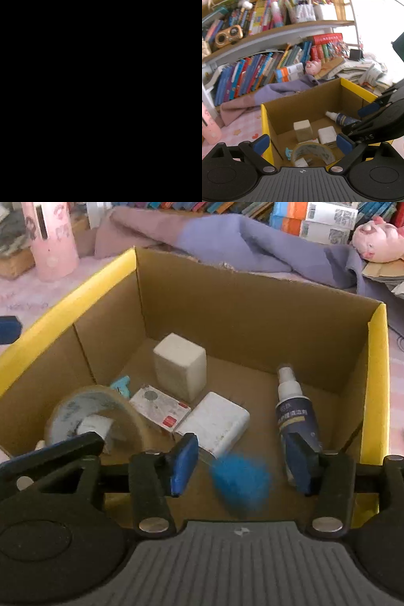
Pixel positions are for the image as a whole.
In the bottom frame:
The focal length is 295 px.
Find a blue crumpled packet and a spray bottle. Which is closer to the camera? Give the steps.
Blue crumpled packet: pixel (241, 481), depth ~ 21.0 cm
Spray bottle: pixel (295, 411), depth ~ 24.3 cm
Depths: 21.0 < 24.3
Closer to the camera: blue crumpled packet
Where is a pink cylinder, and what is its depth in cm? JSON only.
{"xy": [53, 233], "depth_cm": 37.8}
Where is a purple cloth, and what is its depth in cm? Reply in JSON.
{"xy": [250, 240], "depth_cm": 46.7}
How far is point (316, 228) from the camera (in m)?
0.470
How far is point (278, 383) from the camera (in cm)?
30.3
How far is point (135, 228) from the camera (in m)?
0.479
